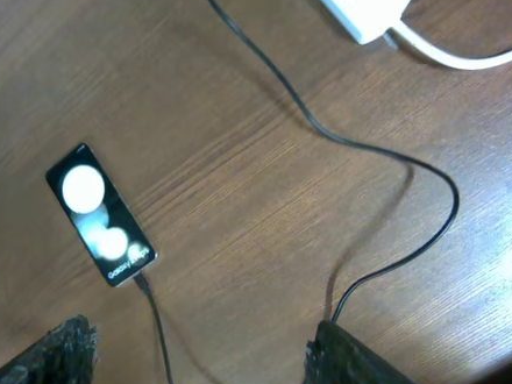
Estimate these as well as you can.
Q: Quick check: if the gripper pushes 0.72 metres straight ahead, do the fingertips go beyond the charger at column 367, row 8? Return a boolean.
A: True
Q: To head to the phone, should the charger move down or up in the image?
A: down
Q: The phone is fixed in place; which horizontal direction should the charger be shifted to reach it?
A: left
